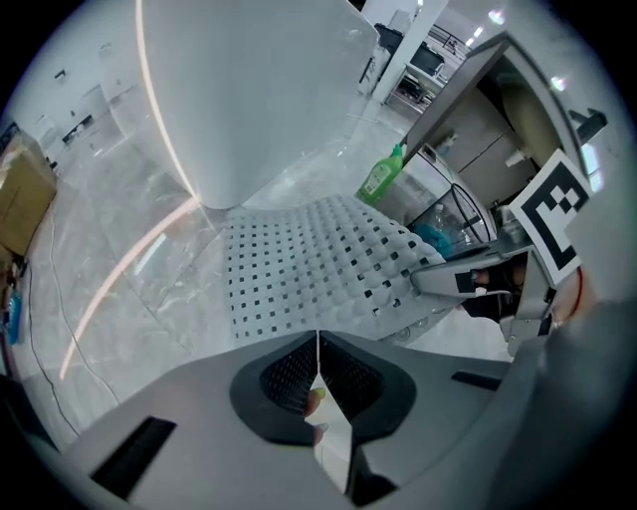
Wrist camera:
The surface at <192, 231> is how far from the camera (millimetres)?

Roughly 364mm from the viewpoint.

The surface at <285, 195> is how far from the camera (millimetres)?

Roughly 483mm from the viewpoint.

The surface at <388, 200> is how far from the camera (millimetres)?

Roughly 637mm from the viewpoint.

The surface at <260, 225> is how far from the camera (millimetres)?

Roughly 407mm from the viewpoint.

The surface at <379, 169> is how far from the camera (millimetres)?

Roughly 467mm from the viewpoint.

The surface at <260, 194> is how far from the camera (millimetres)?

Roughly 449mm from the viewpoint.

